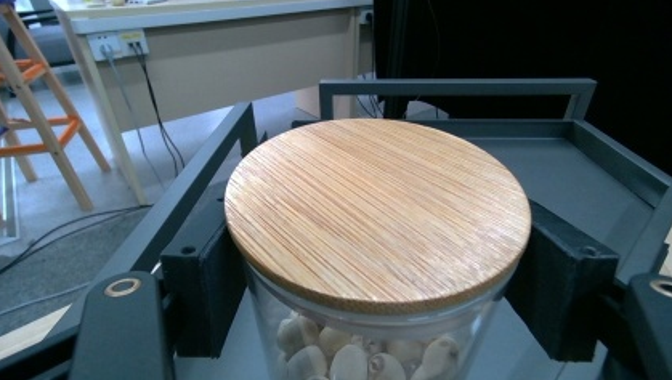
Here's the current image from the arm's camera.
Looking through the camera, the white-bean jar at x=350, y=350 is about 0.06 metres away.
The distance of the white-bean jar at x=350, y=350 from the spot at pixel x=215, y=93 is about 1.49 metres.
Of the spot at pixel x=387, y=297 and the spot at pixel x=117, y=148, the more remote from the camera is the spot at pixel x=117, y=148.
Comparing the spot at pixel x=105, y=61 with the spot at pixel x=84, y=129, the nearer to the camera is the spot at pixel x=105, y=61.
